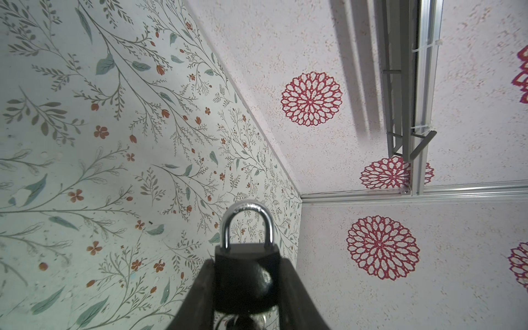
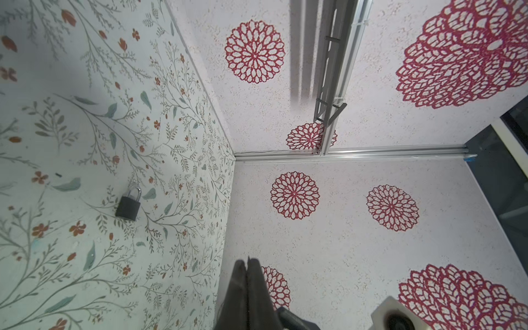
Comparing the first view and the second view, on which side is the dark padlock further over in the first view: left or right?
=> right
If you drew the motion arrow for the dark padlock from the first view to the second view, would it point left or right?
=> left
